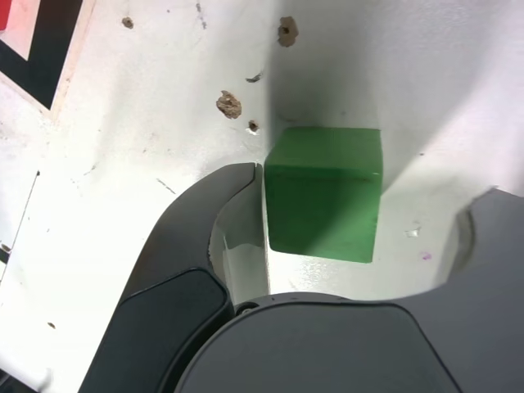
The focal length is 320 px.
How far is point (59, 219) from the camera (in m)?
0.23
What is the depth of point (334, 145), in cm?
11.7
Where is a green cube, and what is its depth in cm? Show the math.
Position in the image: (323, 192)
Edges: (265, 193), (380, 196)
Size in pixels = √((380 − 265)² + (196 − 193)²) = 115 px
Actual size ≈ 3.7 cm
Distance = focal length × actual size ÷ size in pixels = 320 × 3.7 ÷ 115 = 10.3 cm
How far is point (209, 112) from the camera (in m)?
0.15
